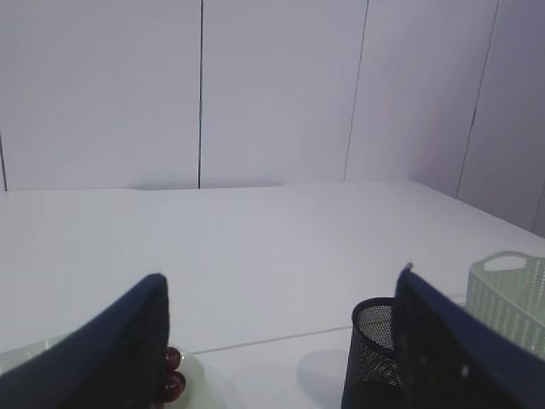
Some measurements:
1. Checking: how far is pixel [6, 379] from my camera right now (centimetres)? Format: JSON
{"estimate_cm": 6.9}
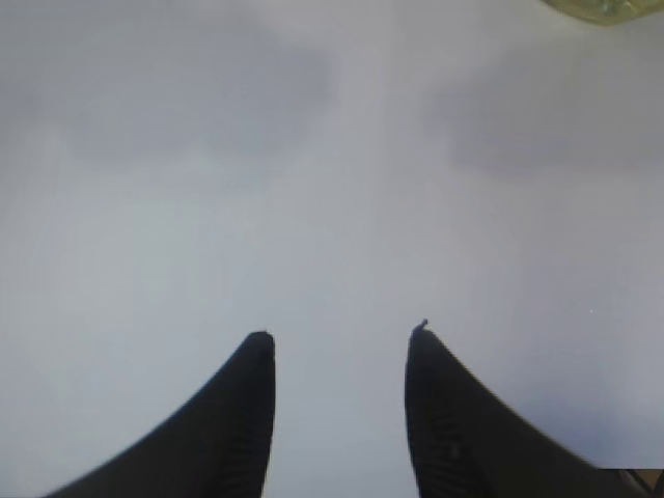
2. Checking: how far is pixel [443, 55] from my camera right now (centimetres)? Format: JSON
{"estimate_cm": 24.6}
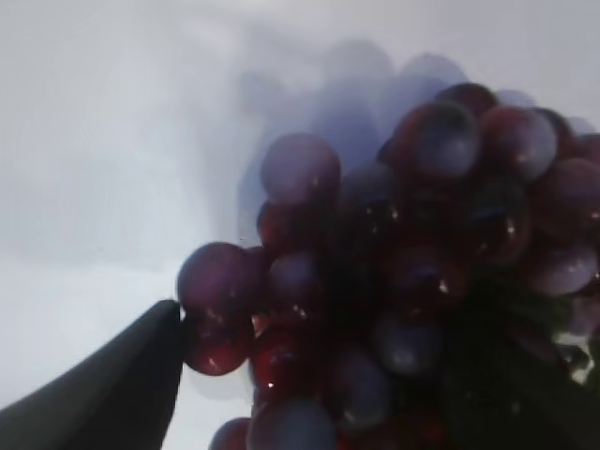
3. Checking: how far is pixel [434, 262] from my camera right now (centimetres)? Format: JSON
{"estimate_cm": 9.8}
